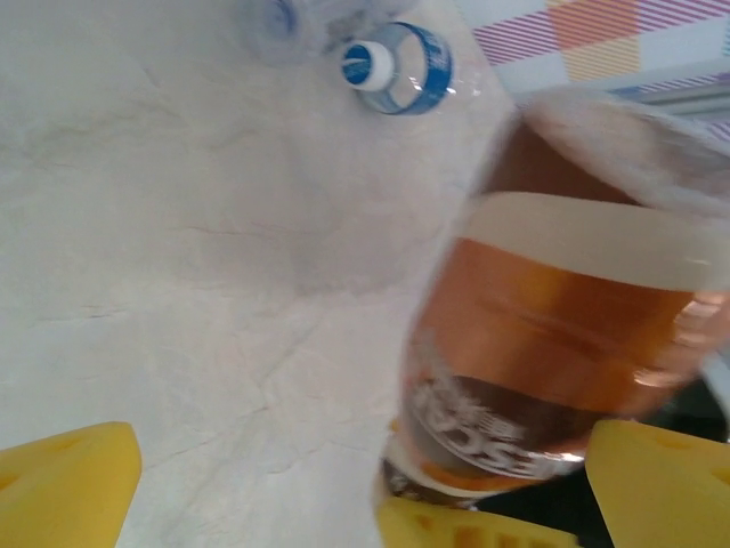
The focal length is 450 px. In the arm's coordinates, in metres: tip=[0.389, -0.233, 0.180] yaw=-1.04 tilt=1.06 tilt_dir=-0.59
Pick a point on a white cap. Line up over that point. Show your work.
White cap: at (368, 63)
Where the gripper would land: (26, 353)
Gap right in the image ~ 0.180 m
Gap up in the image ~ 0.161 m
Image right, in the arm's axes = (cos(yaw), sin(yaw)) = (cos(-1.04), sin(-1.04)) = (0.506, -0.862)
Image up, in the arm's axes = (-sin(yaw), cos(yaw)) = (0.862, 0.506)
Move = gap right * image right + gap up * image up = 0.180 * (0.506, -0.862) + 0.161 * (0.862, 0.506) = (0.230, -0.074) m
New position = tip + move = (0.389, -0.233) + (0.230, -0.074) = (0.619, -0.307) m
Length of the move = sqrt(0.230**2 + (-0.074)**2) = 0.242 m
Already lined up (within 0.02 m)? 0.242 >= 0.02, so no
